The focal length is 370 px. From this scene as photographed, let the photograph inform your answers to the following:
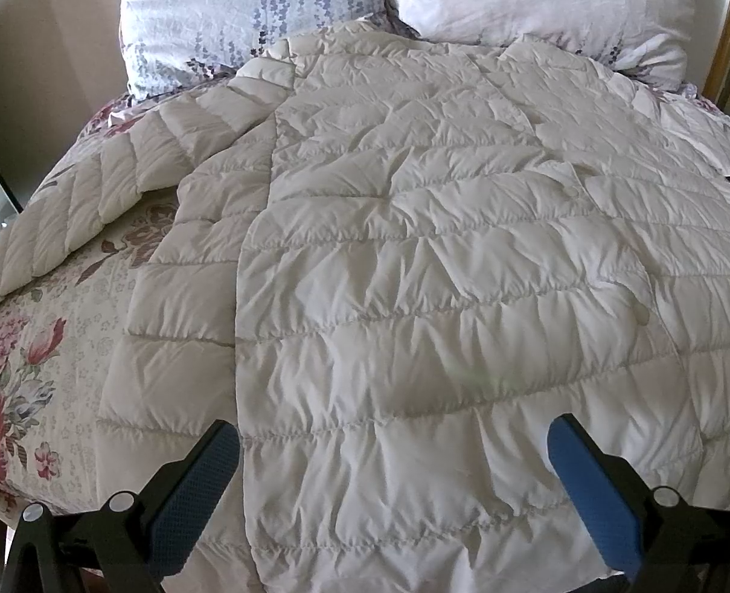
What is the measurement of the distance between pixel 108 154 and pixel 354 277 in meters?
0.335

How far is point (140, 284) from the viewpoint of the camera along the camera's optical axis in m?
0.178

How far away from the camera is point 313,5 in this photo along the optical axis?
0.373 metres

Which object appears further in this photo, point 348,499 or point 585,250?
point 585,250

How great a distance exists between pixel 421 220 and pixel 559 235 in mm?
72

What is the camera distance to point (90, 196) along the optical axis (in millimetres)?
262

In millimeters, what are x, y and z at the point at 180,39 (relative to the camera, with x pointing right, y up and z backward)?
(-265, 359, -378)

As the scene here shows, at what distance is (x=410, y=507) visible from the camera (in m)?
0.113

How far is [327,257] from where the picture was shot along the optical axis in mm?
177

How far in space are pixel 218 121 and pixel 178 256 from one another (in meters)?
0.163

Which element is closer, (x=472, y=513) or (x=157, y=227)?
(x=472, y=513)

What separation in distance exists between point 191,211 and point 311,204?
0.292 ft

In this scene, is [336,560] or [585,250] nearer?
[336,560]

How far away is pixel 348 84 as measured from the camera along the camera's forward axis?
1.064 ft

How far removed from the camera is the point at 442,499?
11.2cm

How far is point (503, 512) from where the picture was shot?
10.6 cm

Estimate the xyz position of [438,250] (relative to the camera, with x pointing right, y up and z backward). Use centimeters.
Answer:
(3.4, 2.2, -17.2)
